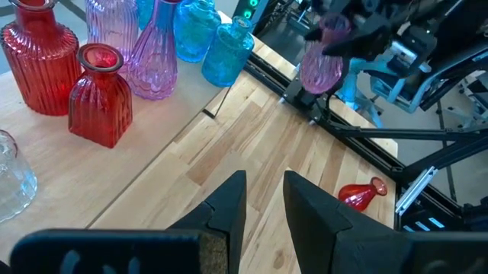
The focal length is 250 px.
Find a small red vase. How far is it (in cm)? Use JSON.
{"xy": [356, 194], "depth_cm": 55.5}
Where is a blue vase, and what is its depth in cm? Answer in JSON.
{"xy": [232, 44], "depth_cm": 37.3}
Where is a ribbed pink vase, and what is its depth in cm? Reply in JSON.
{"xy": [321, 67], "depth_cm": 33.8}
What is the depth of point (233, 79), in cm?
41.9
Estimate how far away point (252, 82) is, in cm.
70.4
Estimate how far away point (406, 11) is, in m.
0.313
